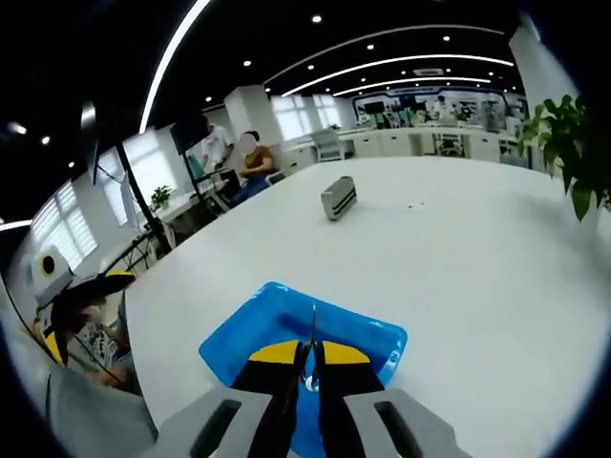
Please identify which of the spot at pixel (160,256) and the spot at pixel (429,98) is nearest the camera.
a. the spot at pixel (429,98) b. the spot at pixel (160,256)
b
How far apart are the spot at pixel (369,214) and the spot at pixel (443,327) in real space, point to point?
a. 11.8 inches b. 5.6 inches
a
i need the depth for the spot at pixel (369,214)
a. 16.7 inches b. 9.4 inches
a
